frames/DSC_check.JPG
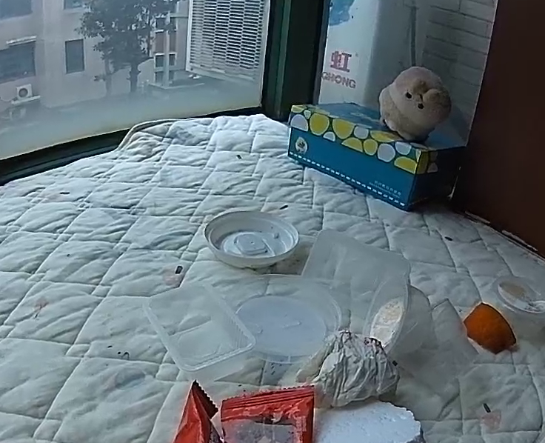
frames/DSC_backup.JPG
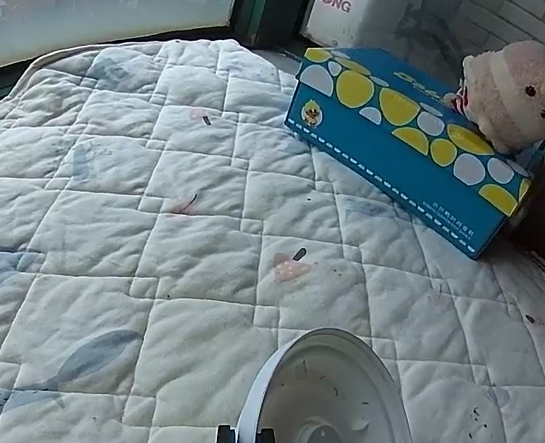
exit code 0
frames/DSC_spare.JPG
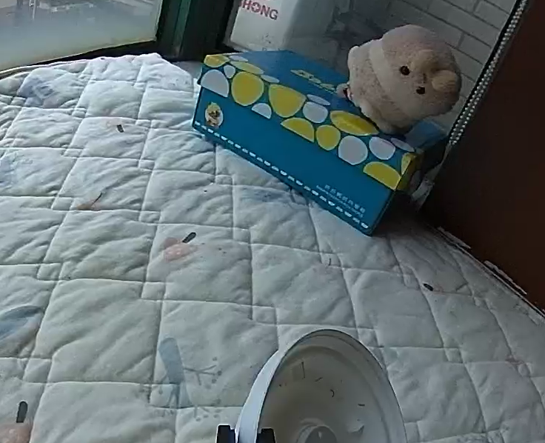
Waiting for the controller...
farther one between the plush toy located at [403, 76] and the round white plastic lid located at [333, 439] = plush toy
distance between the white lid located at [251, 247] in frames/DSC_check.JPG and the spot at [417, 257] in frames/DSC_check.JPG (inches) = 7.3
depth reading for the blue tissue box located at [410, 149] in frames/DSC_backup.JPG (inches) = 14.3
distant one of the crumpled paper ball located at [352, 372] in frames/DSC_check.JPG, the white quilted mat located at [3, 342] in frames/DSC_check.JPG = white quilted mat
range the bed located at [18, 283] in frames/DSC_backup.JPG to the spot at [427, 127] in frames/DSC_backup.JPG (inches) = 12.3
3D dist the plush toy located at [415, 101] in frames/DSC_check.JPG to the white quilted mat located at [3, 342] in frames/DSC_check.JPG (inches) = 20.3
